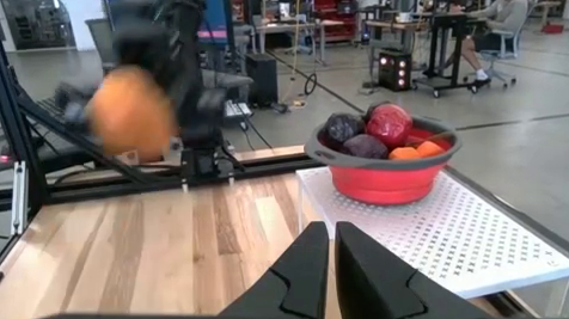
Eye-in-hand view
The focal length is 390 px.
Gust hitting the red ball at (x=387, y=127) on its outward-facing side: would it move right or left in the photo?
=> left
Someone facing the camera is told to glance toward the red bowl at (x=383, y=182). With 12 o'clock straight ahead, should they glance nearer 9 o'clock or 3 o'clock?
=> 9 o'clock
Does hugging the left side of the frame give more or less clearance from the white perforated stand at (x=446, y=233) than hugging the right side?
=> more
